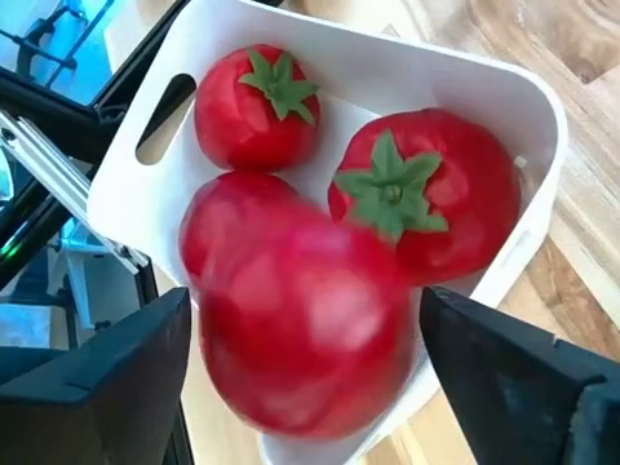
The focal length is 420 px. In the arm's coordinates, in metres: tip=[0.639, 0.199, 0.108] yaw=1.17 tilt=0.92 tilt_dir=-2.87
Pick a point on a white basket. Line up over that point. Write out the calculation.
White basket: pixel (506, 97)
Spot straight below the gripper: (316, 303)
Gap right in the image: about 0.048 m
Gap up in the image: about 0.057 m
Image right, in the arm's axes = (cos(yaw), sin(yaw)) = (cos(1.17), sin(1.17)) = (0.390, 0.921)
Image up, in the arm's axes = (-sin(yaw), cos(yaw)) = (-0.921, 0.390)
Move = gap right * image right + gap up * image up = 0.048 * (0.390, 0.921) + 0.057 * (-0.921, 0.390) = (-0.034, 0.066) m
Target = tip + move = (0.639, 0.199) + (-0.034, 0.066) = (0.605, 0.265) m
Length of the move = sqrt((-0.034)^2 + 0.066^2) = 0.074 m
Lined up before moving (within 0.02 m)? 0.074 >= 0.02, so no
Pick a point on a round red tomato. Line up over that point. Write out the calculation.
Round red tomato: pixel (257, 102)
Spot straight below the gripper: (316, 303)
Gap right in the image: about -0.052 m
Gap up in the image: about 0.102 m
Image right, in the arm's axes = (cos(yaw), sin(yaw)) = (cos(1.17), sin(1.17)) = (0.390, 0.921)
Image up, in the arm's axes = (-sin(yaw), cos(yaw)) = (-0.921, 0.390)
Move = gap right * image right + gap up * image up = -0.052 * (0.390, 0.921) + 0.102 * (-0.921, 0.390) = (-0.114, -0.008) m
Target = tip + move = (0.639, 0.199) + (-0.114, -0.008) = (0.525, 0.191) m
Length of the move = sqrt((-0.114)^2 + (-0.008)^2) = 0.114 m
Lined up before moving (within 0.02 m)? 0.114 >= 0.02, so no
